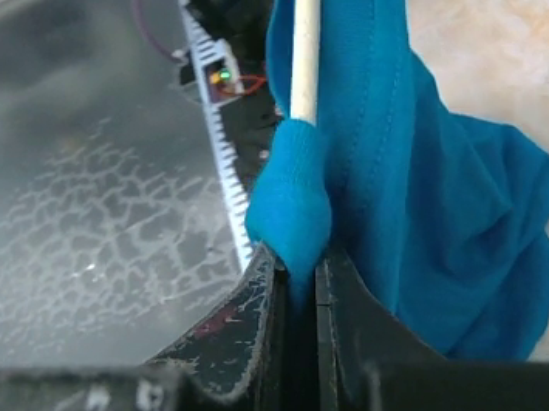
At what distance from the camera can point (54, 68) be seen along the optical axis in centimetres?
76.1

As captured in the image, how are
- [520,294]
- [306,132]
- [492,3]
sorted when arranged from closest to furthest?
[306,132]
[520,294]
[492,3]

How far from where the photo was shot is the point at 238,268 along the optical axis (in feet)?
1.909

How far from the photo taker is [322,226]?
131mm

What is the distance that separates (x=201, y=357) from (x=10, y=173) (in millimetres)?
721

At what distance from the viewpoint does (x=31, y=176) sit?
717 mm

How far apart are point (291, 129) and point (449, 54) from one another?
0.476 m

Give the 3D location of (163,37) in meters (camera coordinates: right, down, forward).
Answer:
(-0.130, -0.197, 0.711)

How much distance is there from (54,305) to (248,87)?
0.300 meters

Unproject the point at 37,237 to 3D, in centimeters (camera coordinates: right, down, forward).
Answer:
(-25.7, 3.3, 68.6)

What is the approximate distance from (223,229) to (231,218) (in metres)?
0.013

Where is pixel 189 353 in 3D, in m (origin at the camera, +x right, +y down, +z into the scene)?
(-0.011, 0.019, 0.080)

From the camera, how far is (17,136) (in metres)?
0.747

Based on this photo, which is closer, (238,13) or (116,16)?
(238,13)

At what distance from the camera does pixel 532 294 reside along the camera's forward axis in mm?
459

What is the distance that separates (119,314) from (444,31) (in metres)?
0.424

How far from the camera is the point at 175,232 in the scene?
2.032 feet

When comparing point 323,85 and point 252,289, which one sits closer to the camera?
point 252,289

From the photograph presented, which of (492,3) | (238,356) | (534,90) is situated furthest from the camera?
(492,3)

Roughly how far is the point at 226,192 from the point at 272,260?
49.3cm

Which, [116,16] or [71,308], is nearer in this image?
[71,308]

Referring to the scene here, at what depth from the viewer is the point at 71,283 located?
2.129ft

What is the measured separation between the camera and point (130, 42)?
728 mm
